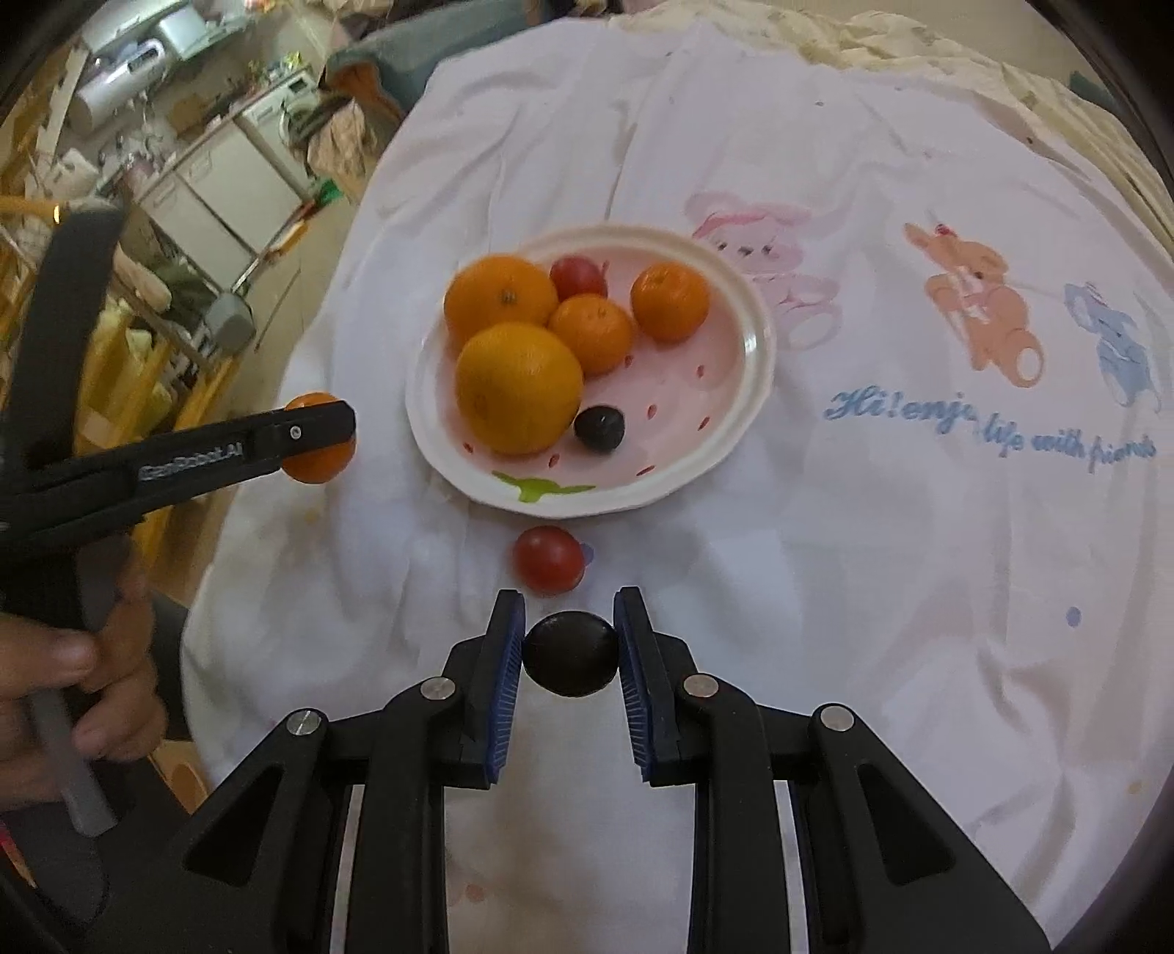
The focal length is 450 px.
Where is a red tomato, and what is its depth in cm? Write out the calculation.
Pixel: (548, 558)
Opposite edges: (540, 526), (557, 595)
Apparent size = √((557 - 540)² + (595 - 526)²) = 71 px
True size ≈ 3.0 cm
Depth = focal length × true size / apparent size = 450 × 3.0 / 71 = 19.0 cm
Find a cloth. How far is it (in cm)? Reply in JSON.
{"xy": [935, 541], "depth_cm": 14.5}
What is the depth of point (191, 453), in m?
0.090
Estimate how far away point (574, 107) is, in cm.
37.2
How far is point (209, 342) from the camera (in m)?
1.471
